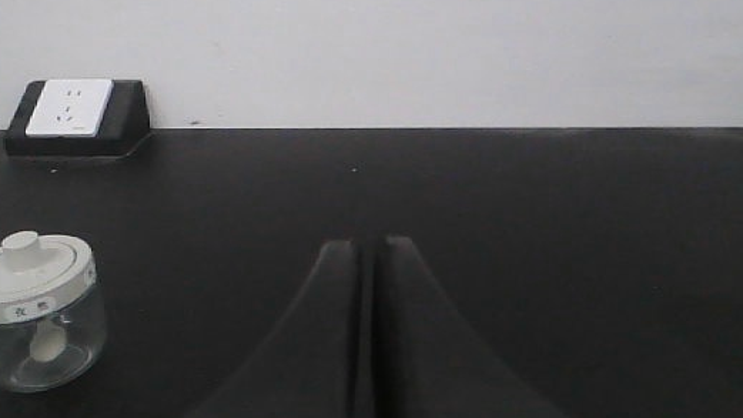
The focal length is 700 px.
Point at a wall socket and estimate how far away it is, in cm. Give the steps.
Position in the image: (70, 106)
Edges: (34, 107), (106, 107)
Apparent size = 106 - 34 = 72 px
Actual size ≈ 8.9 cm
Distance = focal length × actual size / apparent size = 700 × 8.9 / 72 = 86.5 cm
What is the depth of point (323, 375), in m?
0.08
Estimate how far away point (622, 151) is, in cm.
80.6
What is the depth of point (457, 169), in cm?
77.5
